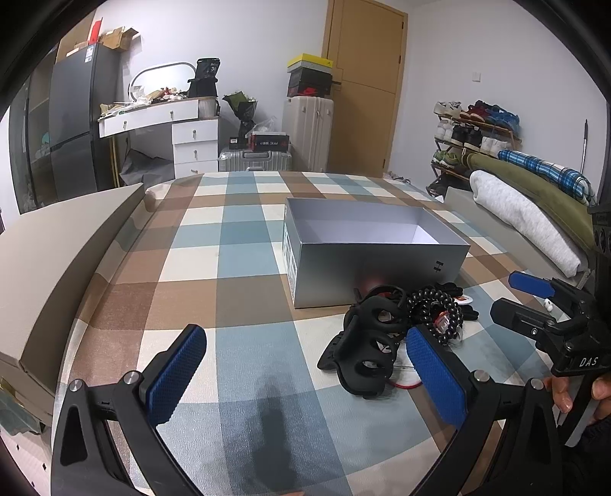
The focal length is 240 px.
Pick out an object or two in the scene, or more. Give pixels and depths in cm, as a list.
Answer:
- silver box (375,272): 19.1 cm
- black bag (207,82): 118.2 cm

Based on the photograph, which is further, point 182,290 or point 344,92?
point 344,92

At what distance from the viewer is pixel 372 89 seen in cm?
181.4

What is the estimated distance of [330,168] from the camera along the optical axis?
2.229 metres

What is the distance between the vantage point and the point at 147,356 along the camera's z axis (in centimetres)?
13.6

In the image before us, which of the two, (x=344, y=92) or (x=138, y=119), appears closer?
(x=138, y=119)

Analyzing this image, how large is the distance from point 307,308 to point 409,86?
2.616 meters

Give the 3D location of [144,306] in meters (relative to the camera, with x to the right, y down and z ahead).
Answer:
(-0.145, 0.042, 0.174)

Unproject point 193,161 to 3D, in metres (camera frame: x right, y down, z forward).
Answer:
(-0.809, -0.719, 1.454)

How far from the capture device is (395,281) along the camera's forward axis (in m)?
0.203

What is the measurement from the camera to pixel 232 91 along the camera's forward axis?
1.524 meters

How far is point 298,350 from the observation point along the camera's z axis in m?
0.165

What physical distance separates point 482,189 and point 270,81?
1.923 m

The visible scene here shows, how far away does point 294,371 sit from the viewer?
0.150 m

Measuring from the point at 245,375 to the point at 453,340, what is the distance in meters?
0.181

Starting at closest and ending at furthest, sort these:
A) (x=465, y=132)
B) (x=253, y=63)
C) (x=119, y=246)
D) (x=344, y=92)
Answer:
(x=119, y=246) → (x=465, y=132) → (x=253, y=63) → (x=344, y=92)

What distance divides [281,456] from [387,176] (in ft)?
8.150

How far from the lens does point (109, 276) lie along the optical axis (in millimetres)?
190
